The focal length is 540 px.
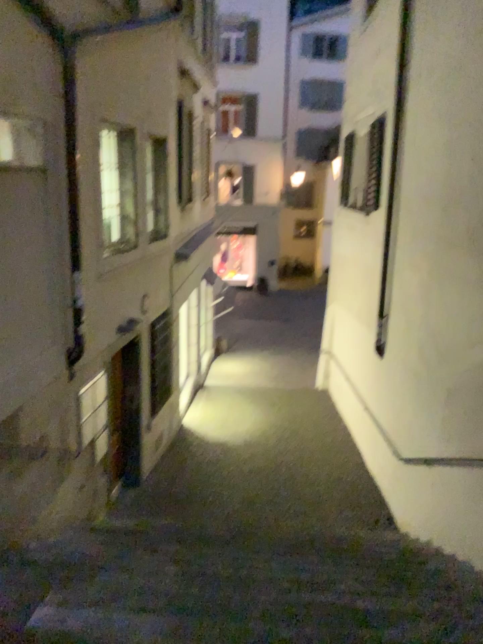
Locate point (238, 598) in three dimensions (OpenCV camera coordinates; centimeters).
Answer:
(-1, 138, 260)

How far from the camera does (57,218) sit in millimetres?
4391

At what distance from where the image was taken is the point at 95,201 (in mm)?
4680

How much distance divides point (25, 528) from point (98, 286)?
82.6 inches

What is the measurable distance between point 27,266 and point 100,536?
220 cm

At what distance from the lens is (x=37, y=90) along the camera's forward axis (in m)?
3.88

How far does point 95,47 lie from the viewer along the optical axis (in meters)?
4.47

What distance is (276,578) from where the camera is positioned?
3055 millimetres

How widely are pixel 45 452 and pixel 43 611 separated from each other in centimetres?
227

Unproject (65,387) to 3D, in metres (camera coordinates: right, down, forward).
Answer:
(-1.52, 0.63, 4.64)

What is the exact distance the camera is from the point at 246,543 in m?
4.21

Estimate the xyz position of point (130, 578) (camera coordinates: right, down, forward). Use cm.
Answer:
(-60, 144, 292)

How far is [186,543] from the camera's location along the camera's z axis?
4.09m

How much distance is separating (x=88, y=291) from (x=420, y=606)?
3497mm

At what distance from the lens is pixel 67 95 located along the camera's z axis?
168 inches

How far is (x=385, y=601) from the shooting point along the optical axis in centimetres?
273
